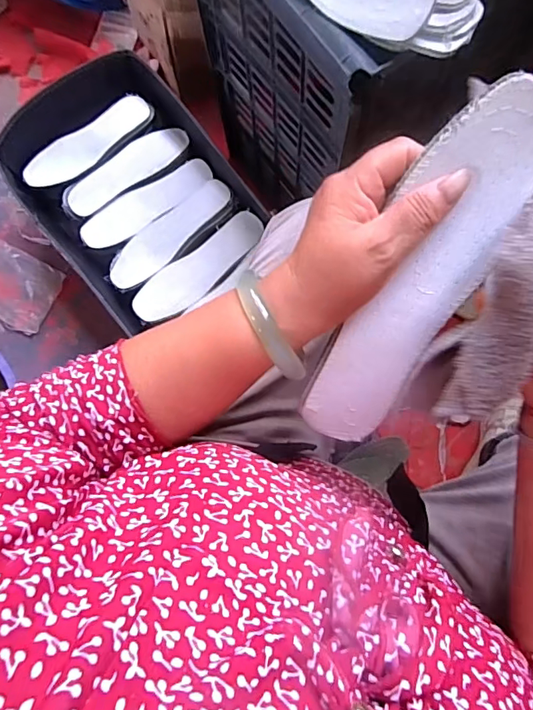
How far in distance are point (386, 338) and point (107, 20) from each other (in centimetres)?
103.2

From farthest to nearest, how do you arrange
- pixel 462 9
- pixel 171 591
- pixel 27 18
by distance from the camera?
pixel 27 18
pixel 462 9
pixel 171 591

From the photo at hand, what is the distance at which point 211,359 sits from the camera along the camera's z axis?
11.02 inches

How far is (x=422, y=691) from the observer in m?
0.204

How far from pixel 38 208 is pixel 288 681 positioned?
2.686 ft

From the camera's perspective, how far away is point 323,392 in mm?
317

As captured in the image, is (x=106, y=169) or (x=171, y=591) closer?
(x=171, y=591)

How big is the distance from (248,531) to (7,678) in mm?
115

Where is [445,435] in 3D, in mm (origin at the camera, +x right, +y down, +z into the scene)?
(309, 139, 834)

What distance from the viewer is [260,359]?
285mm

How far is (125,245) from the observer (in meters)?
0.775

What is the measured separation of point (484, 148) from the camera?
9.89 inches

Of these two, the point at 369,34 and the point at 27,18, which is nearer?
the point at 369,34

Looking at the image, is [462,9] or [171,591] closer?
[171,591]

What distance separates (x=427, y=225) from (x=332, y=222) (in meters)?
0.050

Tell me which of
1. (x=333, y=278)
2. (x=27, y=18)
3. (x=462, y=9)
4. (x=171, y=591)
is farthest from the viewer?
(x=27, y=18)

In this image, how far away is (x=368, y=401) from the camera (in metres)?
0.318

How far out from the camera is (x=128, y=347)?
306mm

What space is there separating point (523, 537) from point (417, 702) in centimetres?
13.4

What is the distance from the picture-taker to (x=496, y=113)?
24.1 centimetres

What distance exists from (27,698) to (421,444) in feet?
2.458

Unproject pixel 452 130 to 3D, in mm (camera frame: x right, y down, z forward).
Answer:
(96, -115, 248)

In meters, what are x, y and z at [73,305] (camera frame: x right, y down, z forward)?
(-0.354, -0.091, 0.886)
